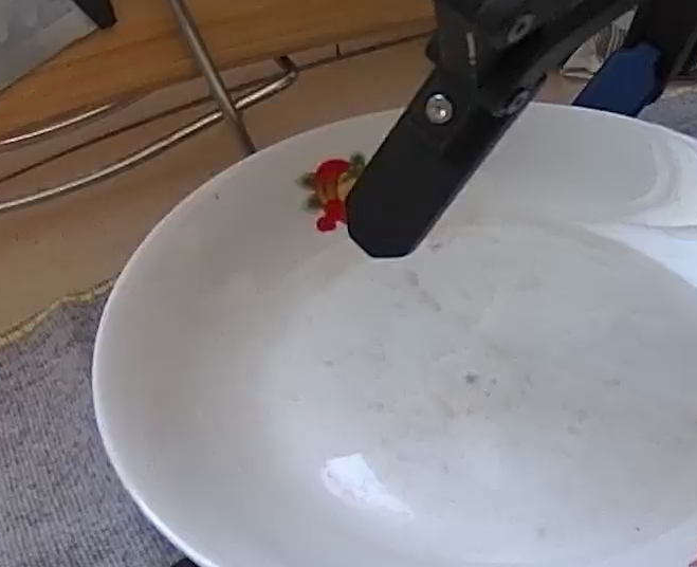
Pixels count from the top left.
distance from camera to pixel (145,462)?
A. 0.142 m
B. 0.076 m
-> A.
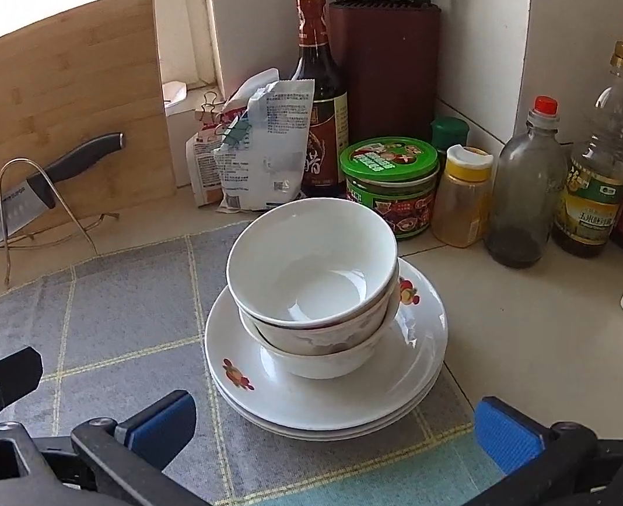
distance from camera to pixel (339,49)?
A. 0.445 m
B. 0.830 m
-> A.
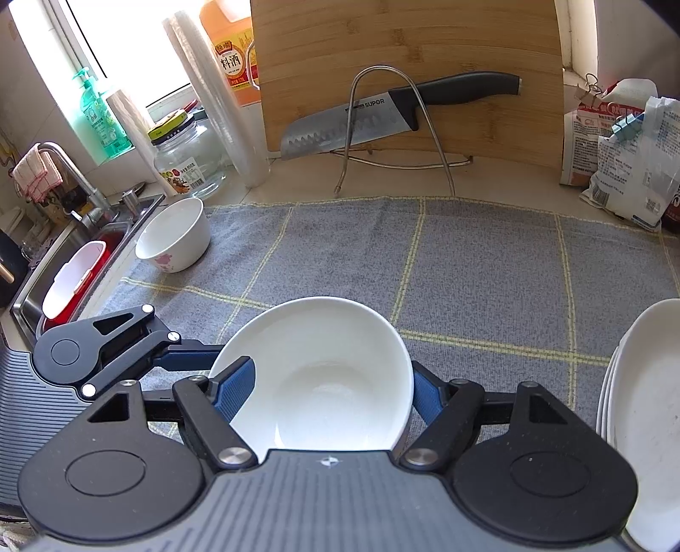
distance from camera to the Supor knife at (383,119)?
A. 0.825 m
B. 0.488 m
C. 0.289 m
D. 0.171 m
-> C.
